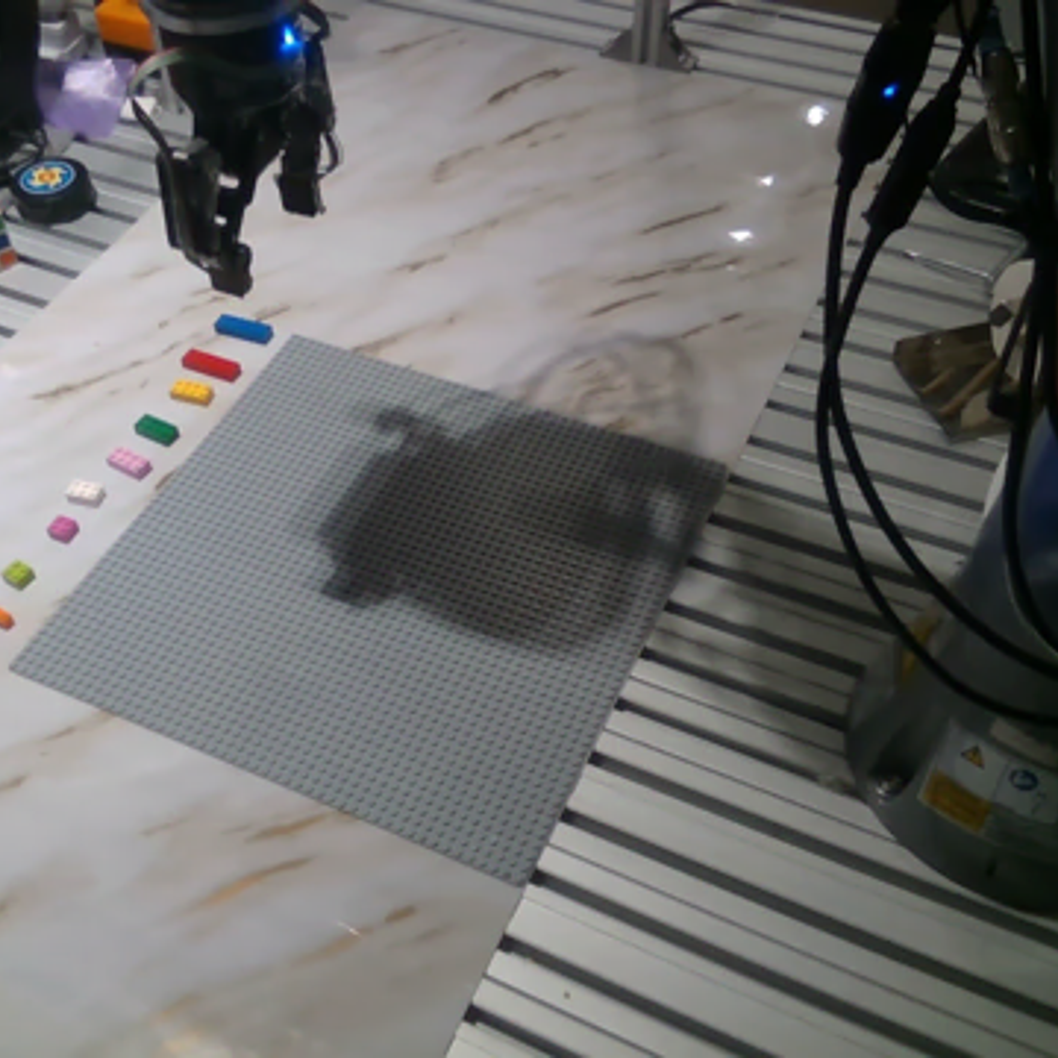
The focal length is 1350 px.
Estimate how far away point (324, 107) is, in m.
0.825
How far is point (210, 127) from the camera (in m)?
0.738
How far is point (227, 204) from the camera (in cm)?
76.8
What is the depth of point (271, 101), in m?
0.731
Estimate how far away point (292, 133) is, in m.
0.792
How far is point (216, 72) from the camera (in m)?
0.711
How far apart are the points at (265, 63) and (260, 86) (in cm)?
1.3
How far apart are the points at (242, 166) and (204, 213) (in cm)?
4.0
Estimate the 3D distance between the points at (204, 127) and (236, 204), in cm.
4.6
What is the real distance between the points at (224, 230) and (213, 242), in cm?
1.6
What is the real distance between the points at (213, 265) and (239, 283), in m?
0.020
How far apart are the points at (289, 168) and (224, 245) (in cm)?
9.9
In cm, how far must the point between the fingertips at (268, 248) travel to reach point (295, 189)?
4.5
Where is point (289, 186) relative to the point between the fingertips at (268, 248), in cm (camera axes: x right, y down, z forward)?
1.1, -4.2, 1.5
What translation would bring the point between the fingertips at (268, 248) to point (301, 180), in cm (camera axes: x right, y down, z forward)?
1.9, -4.4, 0.7
